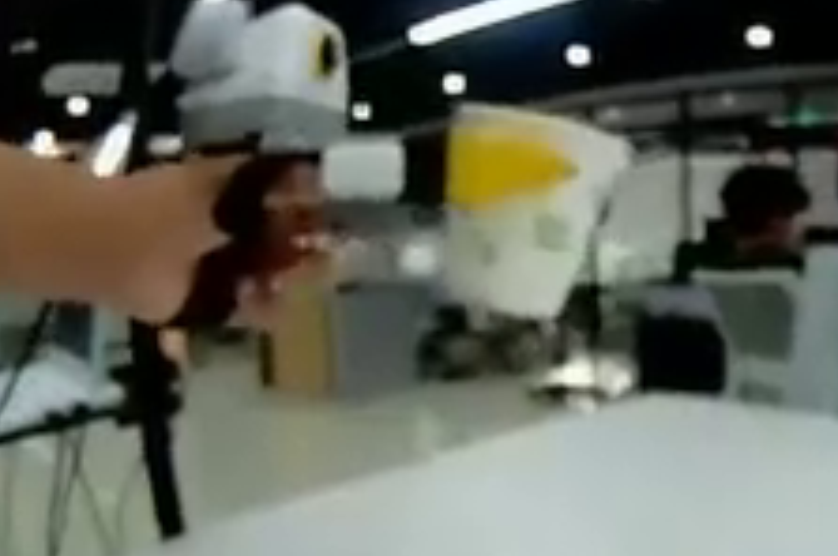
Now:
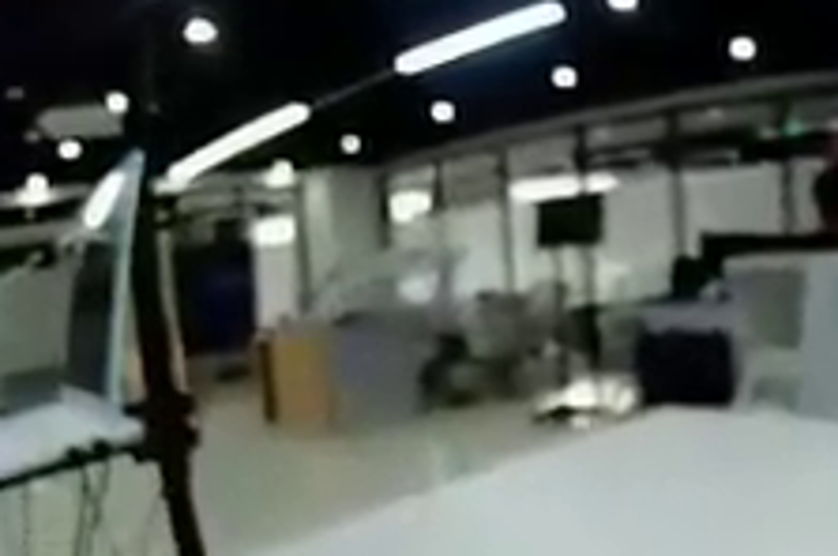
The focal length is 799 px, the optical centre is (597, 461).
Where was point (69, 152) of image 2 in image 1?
[77, 108]
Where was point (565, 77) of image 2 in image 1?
[579, 55]
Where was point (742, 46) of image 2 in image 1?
[758, 35]
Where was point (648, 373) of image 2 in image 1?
[646, 356]
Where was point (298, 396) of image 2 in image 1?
[296, 360]
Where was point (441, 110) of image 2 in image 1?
[452, 82]
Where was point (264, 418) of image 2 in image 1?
[261, 381]
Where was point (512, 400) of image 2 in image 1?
[509, 374]
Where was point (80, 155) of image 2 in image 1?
[88, 112]
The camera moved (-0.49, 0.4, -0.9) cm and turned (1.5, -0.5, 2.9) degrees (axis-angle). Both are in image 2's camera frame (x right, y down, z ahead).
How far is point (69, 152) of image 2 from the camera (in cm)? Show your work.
In image 1: (77, 108)
Lens distortion: too large to triangulate
Depth by eye ≈ 499.9 cm
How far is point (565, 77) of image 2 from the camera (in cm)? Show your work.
In image 1: (579, 55)
Lens distortion: too large to triangulate
Depth by eye ≈ 559.0 cm
